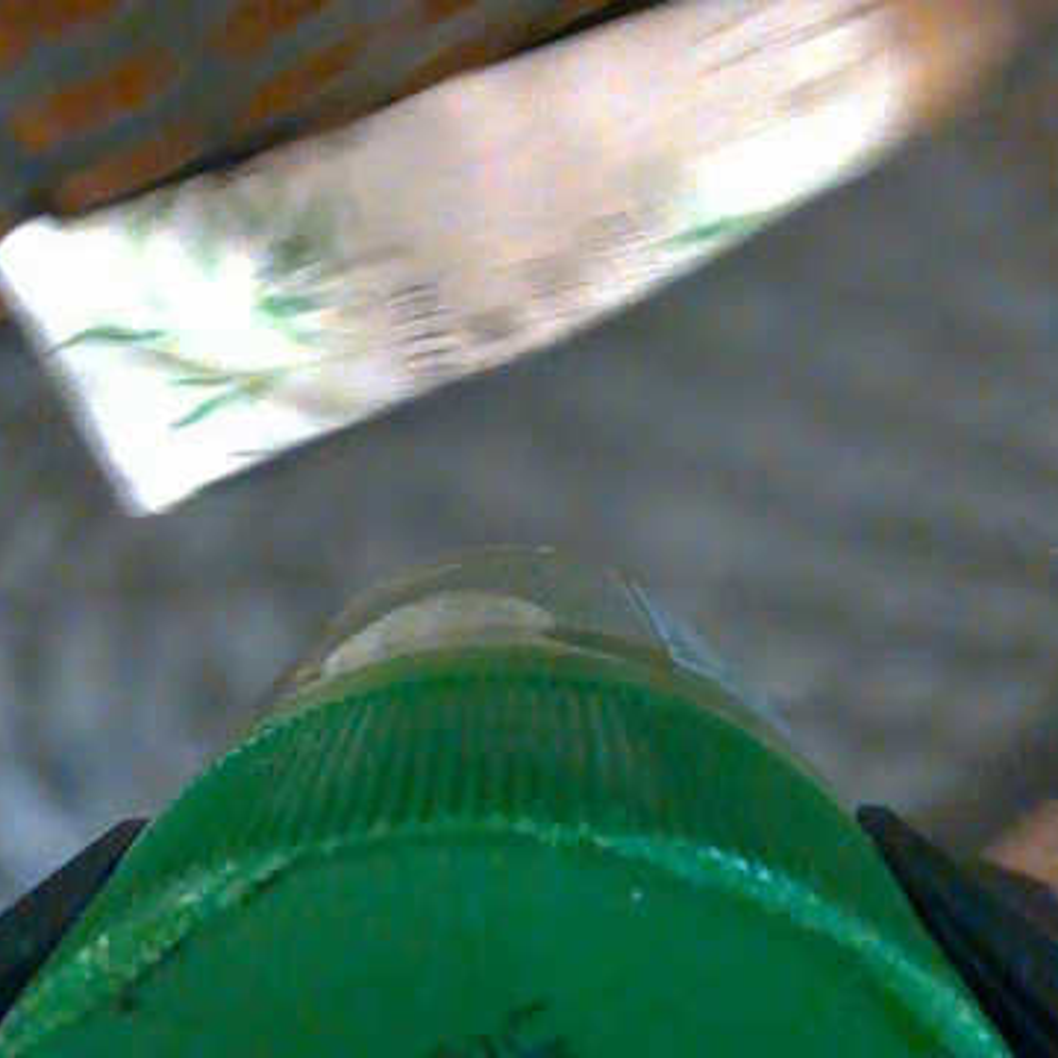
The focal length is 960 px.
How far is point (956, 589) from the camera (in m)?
0.257
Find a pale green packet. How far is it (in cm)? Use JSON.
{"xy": [257, 304], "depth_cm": 17.2}
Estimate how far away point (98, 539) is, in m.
0.214
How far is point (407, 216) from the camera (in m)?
0.190
